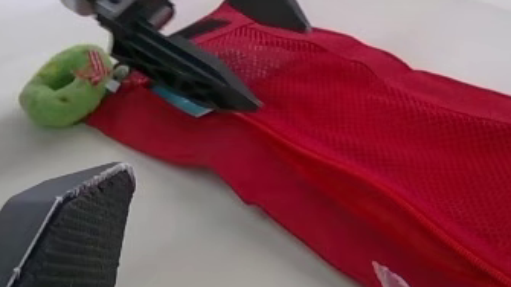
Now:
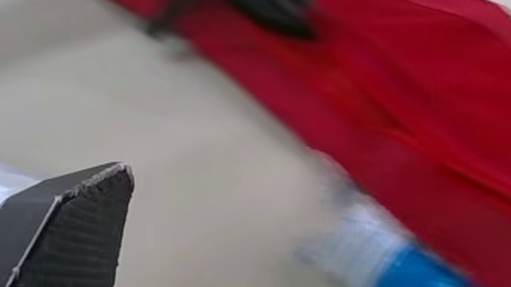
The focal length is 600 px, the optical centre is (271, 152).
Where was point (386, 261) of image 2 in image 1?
out of view
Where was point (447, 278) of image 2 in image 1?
out of view
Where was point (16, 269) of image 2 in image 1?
on the gripper
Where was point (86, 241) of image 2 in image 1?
on the gripper
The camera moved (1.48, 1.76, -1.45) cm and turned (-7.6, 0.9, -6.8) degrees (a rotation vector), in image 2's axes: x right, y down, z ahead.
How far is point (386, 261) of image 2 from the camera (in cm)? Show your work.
Match in image 1: out of view, so can't triangulate
Depth by eye ≈ 22.6 cm
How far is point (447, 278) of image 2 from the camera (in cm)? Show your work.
Match in image 1: out of view, so can't triangulate
Depth by eye ≈ 21.9 cm
